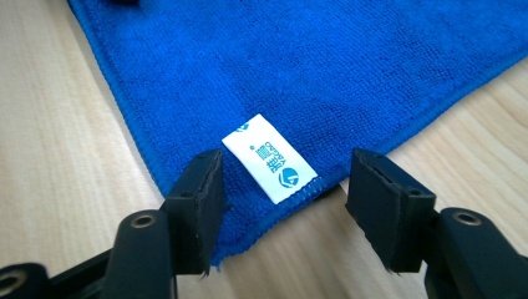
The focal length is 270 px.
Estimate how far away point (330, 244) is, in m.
0.103
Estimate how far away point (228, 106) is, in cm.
10.8
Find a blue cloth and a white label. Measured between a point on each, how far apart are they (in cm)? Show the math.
Blue cloth: at (350, 70), depth ≈ 11.7 cm
White label: at (280, 171), depth ≈ 9.6 cm
Difference in the image plane ≈ 5.3 cm
Depth difference = 11.7 − 9.6 = 2.1 cm
Distance = √(difference in the image plane² + depth difference²) = √(5.3² + 2.1²) = 5.7 cm
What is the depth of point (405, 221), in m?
0.064
